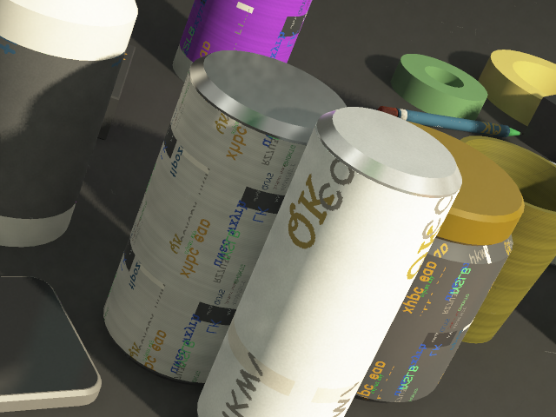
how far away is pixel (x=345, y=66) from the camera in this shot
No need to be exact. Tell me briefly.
The depth is 84 cm.
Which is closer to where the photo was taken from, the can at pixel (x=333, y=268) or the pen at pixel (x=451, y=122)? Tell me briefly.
I'd say the can.
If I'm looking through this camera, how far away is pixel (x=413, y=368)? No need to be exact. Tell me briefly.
Maybe 48 cm.
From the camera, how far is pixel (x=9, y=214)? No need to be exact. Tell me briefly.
Roughly 48 cm.
